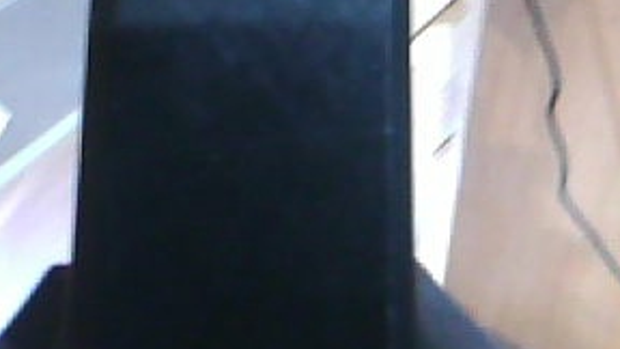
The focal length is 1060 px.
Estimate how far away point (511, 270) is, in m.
1.188
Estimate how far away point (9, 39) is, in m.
0.518
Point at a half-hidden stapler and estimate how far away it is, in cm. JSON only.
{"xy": [248, 117], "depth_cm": 9.6}
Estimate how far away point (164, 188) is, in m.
0.094
